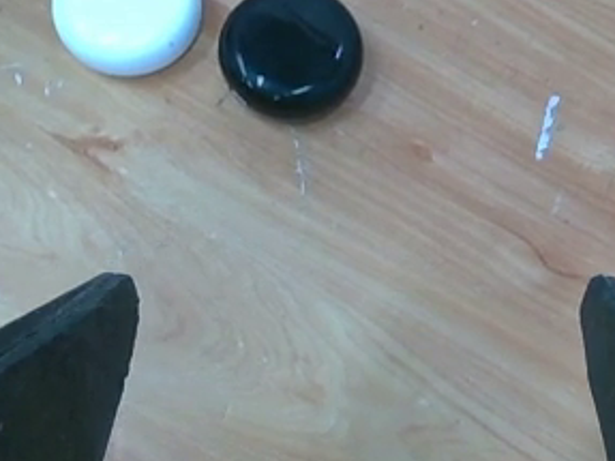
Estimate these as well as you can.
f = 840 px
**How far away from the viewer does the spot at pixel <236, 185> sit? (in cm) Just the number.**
28.5

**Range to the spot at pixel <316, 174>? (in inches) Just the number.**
11.3

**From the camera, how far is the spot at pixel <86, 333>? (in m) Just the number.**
0.134

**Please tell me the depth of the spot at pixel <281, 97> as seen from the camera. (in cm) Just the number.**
27.5

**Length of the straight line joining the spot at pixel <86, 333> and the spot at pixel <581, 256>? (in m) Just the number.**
0.193

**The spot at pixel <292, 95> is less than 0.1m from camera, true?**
No

